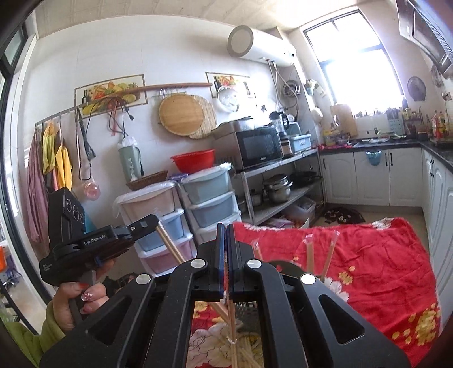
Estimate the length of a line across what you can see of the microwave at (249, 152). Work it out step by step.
Physical size ≈ 26.3 cm
Opposite edges: (243, 130), (253, 167)
Size in pixels = sqrt((253 - 243)^2 + (167 - 130)^2) = 38 px
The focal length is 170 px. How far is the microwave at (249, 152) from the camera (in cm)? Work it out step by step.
Distance from the camera = focal length * physical size / size in pixels = 170 * 26.3 / 38 = 117.7 cm
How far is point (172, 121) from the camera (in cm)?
120.1
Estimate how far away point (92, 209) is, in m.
0.911
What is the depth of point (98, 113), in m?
0.914
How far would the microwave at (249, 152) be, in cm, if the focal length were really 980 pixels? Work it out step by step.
Distance from the camera = focal length * physical size / size in pixels = 980 * 26.3 / 38 = 678.3 cm
